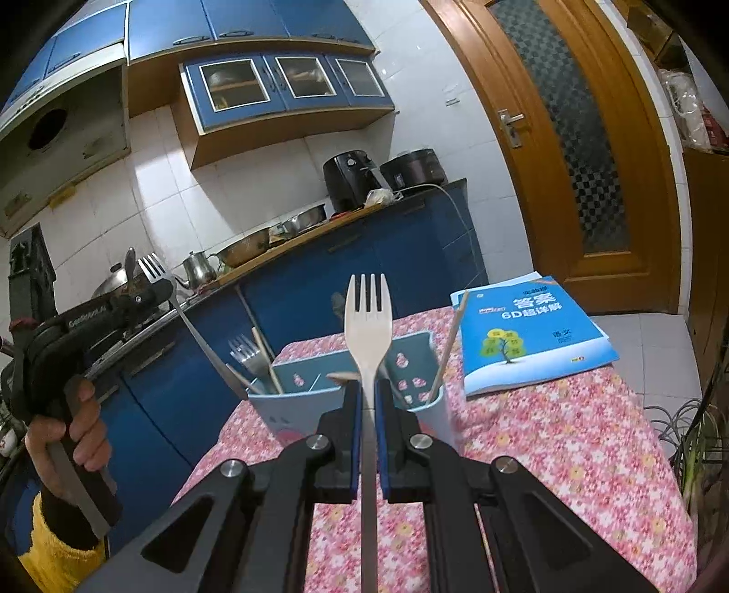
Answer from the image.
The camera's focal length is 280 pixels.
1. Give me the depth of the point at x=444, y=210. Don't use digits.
One hundred twenty centimetres
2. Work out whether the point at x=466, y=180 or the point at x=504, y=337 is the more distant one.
The point at x=466, y=180
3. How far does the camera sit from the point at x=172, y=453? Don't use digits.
Fifty-three centimetres
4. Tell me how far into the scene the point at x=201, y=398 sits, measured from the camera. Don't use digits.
Sixty centimetres
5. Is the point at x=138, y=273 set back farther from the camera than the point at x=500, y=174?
No
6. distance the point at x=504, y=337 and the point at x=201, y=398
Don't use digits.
Sixty-seven centimetres
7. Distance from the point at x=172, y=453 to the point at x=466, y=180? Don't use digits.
One hundred sixty-nine centimetres
